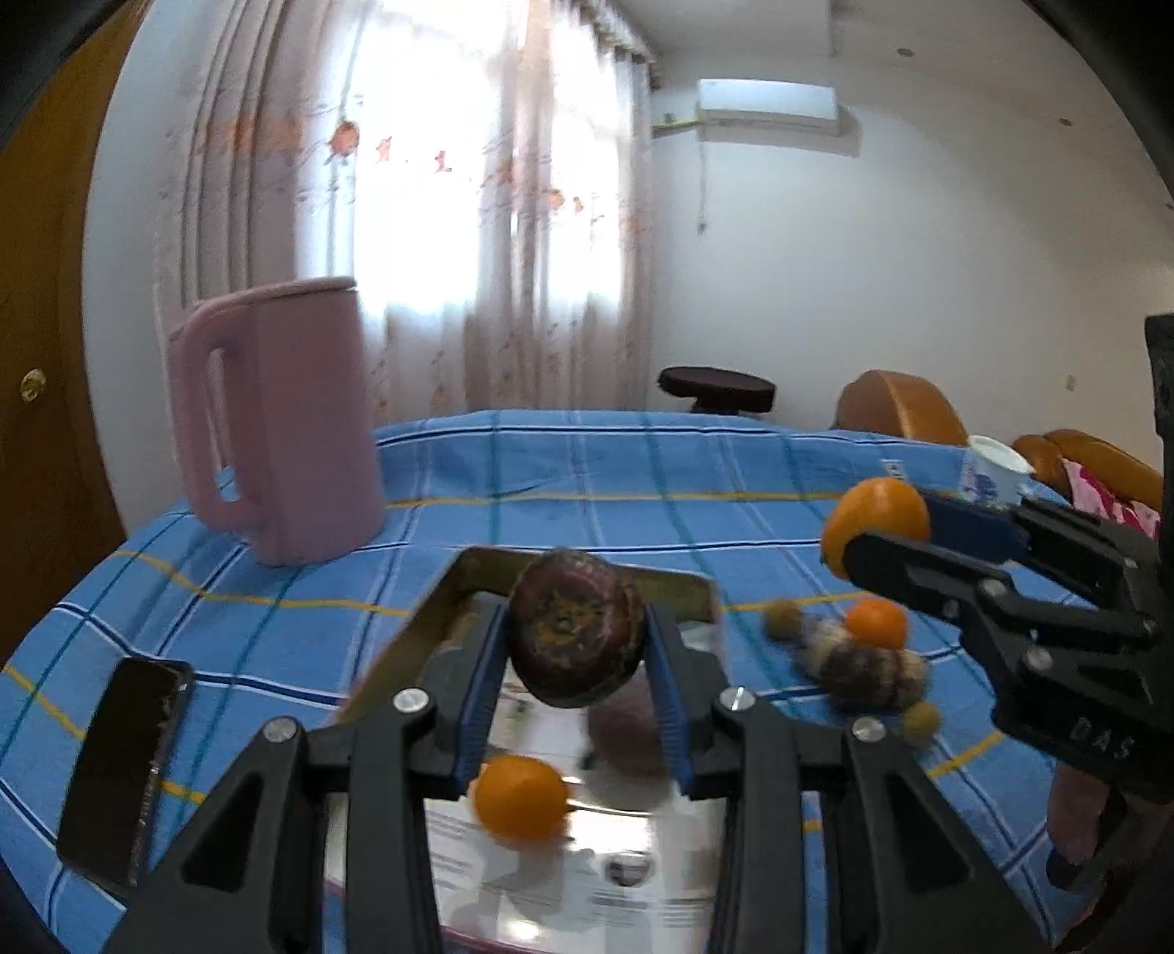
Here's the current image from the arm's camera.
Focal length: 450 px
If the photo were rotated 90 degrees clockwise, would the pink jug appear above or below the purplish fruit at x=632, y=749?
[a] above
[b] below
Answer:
a
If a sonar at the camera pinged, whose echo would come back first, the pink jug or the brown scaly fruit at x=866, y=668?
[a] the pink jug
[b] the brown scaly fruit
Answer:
b
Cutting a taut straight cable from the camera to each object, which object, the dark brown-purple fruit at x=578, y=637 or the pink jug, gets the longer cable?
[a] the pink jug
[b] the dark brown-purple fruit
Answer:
a
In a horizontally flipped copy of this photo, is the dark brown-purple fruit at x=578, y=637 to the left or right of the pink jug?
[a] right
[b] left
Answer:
b
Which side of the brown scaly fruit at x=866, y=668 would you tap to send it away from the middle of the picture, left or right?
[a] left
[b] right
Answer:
a
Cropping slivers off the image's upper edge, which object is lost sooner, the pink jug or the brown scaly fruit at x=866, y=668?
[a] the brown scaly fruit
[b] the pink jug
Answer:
b
